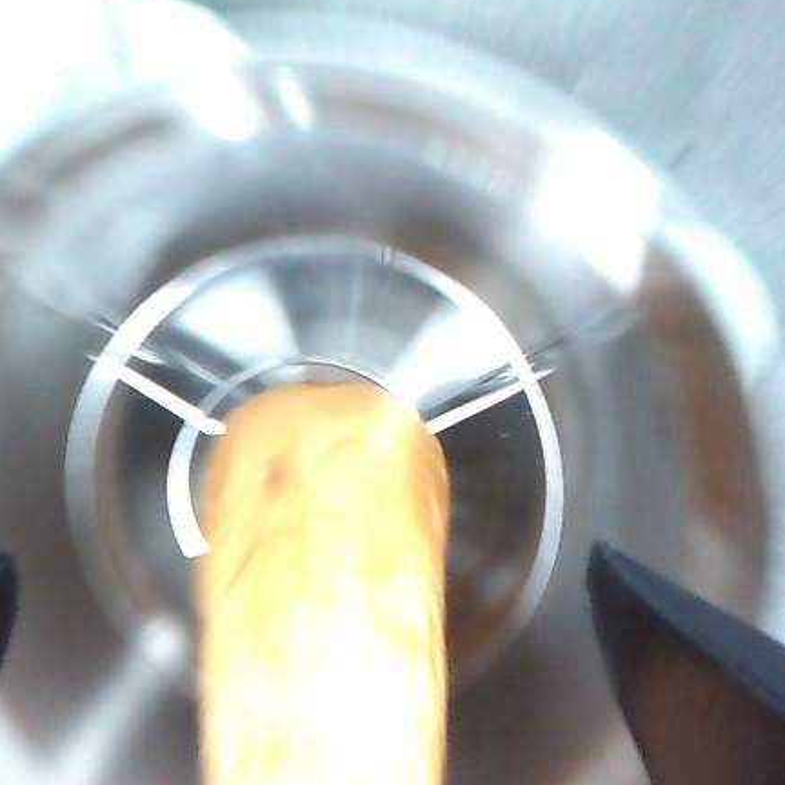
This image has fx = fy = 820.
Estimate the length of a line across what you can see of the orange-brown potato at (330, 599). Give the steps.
True size ≈ 4.6 cm
Endpoints: (195, 599), (444, 599)
Size in pixels = 444 − 195 = 249 px
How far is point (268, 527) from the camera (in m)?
0.141
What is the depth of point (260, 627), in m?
0.135
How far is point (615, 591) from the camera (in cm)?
11.1
